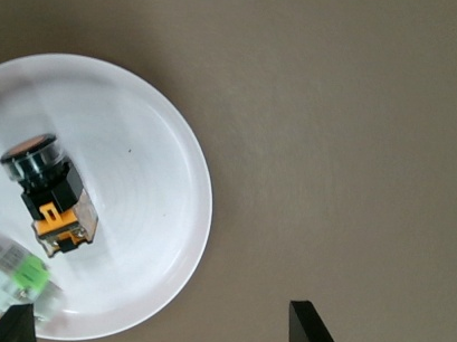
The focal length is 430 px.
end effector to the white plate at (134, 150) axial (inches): 5
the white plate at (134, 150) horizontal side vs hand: left
